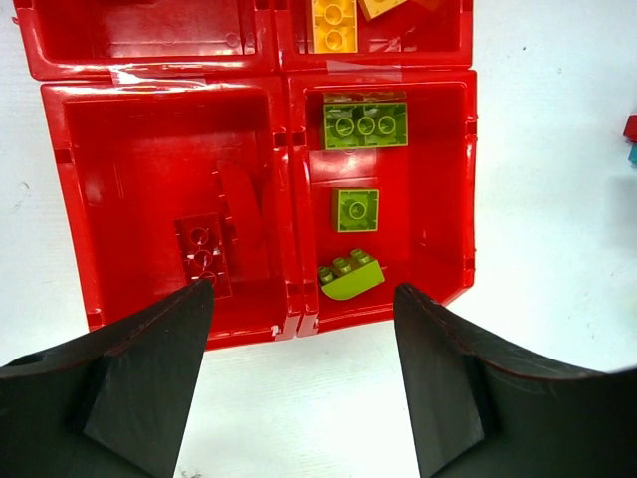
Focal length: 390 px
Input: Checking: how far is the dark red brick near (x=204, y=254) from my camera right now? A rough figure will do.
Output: ~28 cm
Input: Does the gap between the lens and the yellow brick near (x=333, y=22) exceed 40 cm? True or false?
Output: false
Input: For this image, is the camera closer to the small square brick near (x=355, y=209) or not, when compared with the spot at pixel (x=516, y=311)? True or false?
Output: true
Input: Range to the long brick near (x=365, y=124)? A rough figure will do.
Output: ~29 cm
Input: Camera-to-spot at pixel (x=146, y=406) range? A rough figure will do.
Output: ~9 cm
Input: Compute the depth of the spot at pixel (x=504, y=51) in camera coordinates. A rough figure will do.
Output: ~32 cm
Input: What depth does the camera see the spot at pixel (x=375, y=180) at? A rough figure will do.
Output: ~31 cm
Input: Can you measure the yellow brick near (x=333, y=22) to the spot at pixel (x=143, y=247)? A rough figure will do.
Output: ~21 cm
